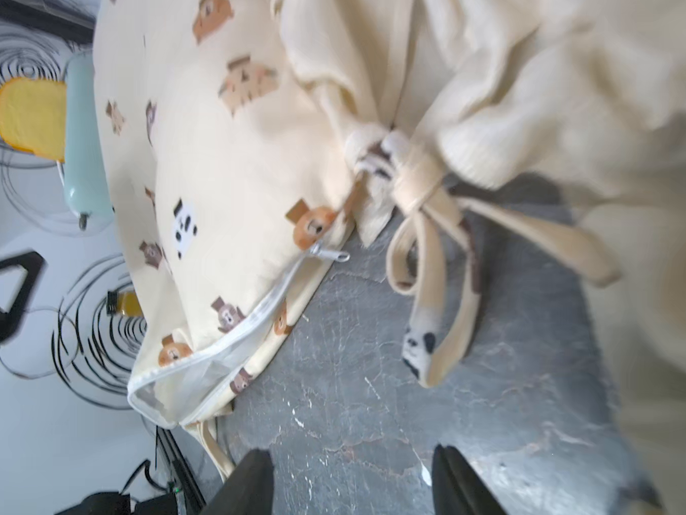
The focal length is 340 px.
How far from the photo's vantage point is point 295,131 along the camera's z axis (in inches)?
6.03

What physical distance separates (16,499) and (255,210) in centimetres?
83.2

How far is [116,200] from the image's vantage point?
0.35 m

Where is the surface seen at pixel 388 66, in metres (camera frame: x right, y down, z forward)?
(0.021, -0.080, 0.157)

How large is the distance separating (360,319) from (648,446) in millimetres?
135

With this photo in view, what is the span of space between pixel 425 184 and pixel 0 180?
833mm

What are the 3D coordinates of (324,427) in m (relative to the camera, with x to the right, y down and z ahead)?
(-0.012, 0.106, 0.224)

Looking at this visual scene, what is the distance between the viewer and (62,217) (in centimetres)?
68.4

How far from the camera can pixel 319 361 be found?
0.23 meters

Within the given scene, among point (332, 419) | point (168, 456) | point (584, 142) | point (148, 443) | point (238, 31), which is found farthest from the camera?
point (148, 443)

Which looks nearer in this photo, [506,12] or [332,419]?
[506,12]

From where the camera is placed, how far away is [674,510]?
0.08 meters

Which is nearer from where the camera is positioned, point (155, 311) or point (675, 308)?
point (675, 308)

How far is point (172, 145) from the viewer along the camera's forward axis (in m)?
0.21

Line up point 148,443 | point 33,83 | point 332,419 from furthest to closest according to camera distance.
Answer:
1. point 148,443
2. point 33,83
3. point 332,419

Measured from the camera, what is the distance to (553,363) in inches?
4.41

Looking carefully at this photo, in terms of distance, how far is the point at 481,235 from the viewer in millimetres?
137

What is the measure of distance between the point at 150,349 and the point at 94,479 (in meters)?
0.64

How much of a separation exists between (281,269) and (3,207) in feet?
2.46

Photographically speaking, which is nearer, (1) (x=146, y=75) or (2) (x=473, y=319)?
(2) (x=473, y=319)

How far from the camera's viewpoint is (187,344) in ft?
0.86

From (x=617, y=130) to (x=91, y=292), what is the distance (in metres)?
0.85

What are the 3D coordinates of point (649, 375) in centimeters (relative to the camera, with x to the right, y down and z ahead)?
(7.9, 2.8, 8.4)
